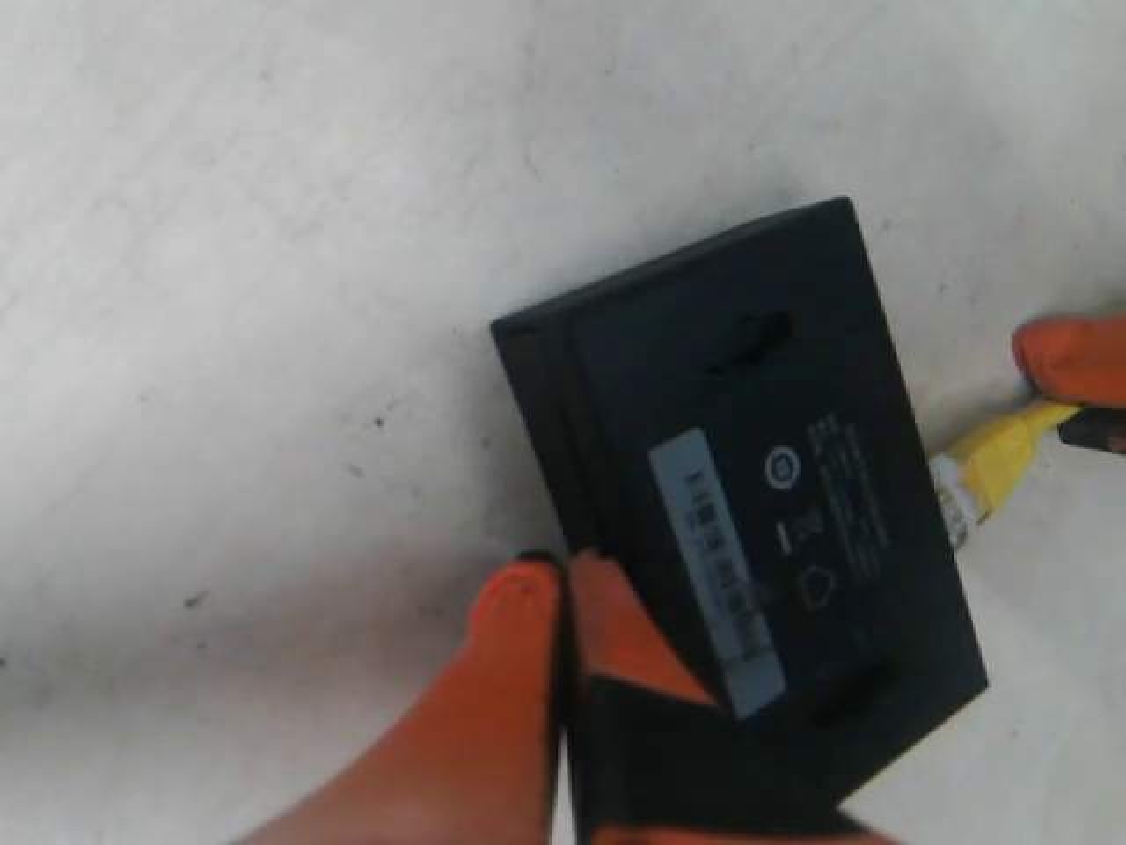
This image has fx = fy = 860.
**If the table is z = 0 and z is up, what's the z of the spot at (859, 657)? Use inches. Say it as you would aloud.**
One inch

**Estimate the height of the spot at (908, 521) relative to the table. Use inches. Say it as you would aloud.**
One inch

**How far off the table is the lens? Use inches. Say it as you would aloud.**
Five inches

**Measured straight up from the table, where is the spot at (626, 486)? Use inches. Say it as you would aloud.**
One inch

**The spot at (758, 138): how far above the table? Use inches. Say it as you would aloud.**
Zero inches

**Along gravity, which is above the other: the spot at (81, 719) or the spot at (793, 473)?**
The spot at (793, 473)

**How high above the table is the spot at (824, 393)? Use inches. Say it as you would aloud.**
One inch

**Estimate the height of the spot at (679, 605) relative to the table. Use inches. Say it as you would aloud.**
One inch

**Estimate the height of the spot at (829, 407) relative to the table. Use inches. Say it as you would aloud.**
One inch

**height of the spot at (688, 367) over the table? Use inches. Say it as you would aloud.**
One inch

